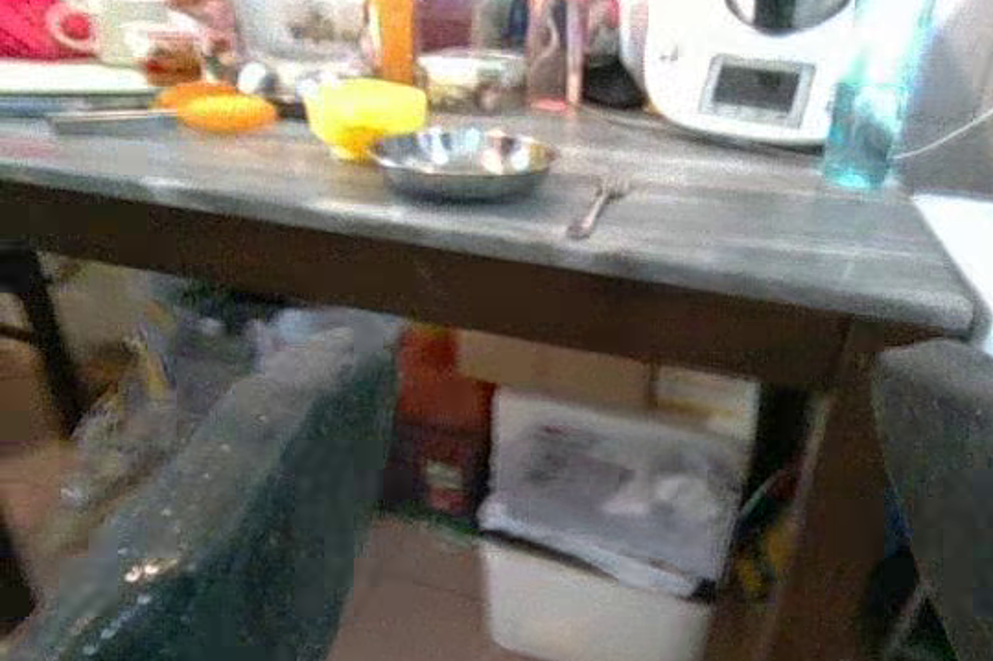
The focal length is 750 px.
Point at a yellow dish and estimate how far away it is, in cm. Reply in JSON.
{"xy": [354, 113], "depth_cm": 61.9}
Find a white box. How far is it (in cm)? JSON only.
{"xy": [555, 610], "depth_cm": 99.4}
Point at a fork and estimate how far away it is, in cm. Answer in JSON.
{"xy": [612, 186], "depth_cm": 62.1}
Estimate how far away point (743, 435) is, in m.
1.090
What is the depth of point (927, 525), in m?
0.090
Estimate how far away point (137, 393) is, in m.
1.176
